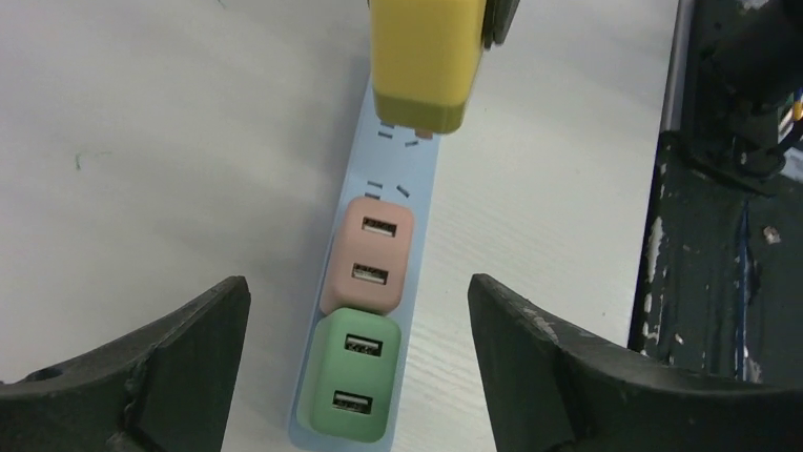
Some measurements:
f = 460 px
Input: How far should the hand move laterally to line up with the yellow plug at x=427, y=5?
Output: 1.6 cm right
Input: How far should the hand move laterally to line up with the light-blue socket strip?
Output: 1.6 cm right
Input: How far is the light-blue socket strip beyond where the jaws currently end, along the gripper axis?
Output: 8.9 cm
